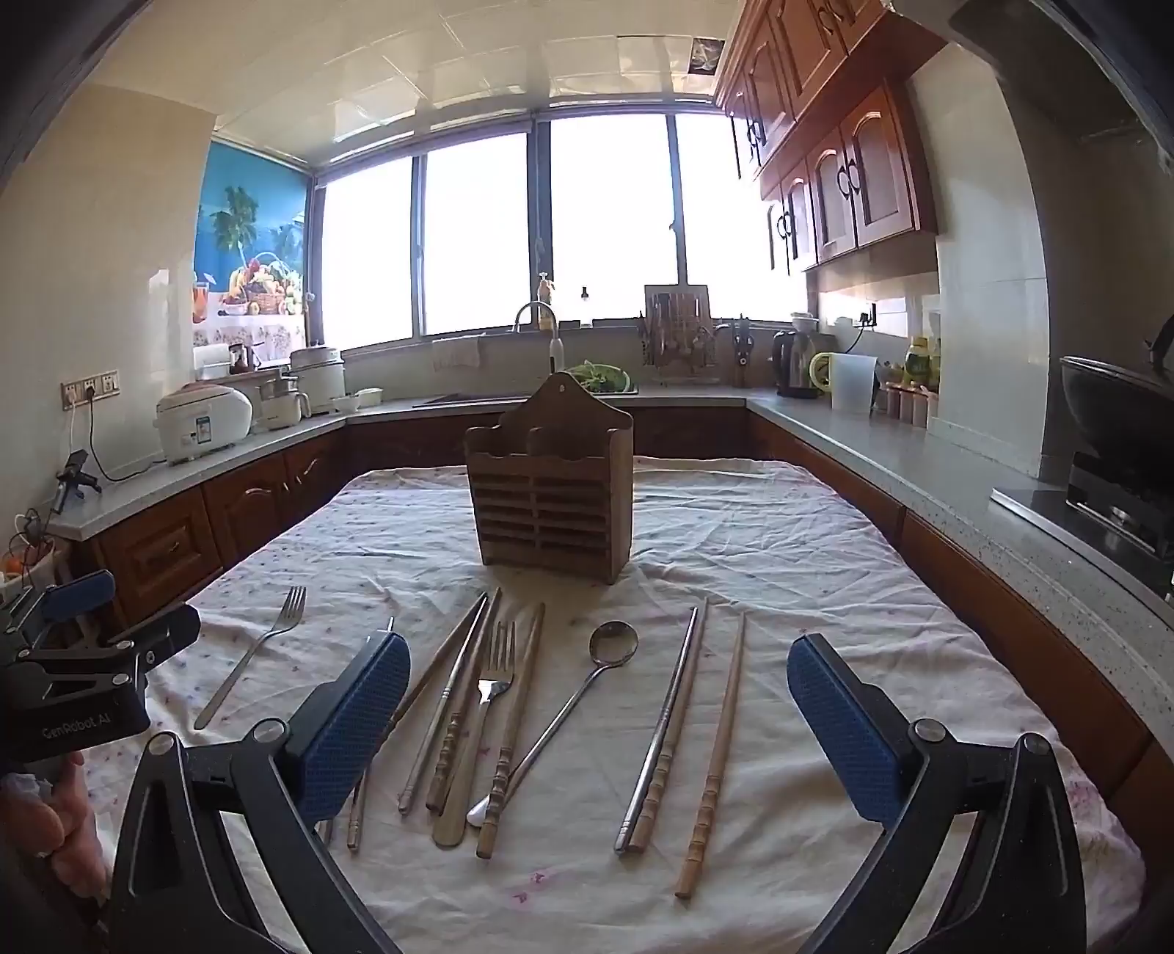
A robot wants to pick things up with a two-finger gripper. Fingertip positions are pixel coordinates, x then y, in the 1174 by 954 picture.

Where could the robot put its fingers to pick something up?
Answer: [[470, 792], [527, 795]]

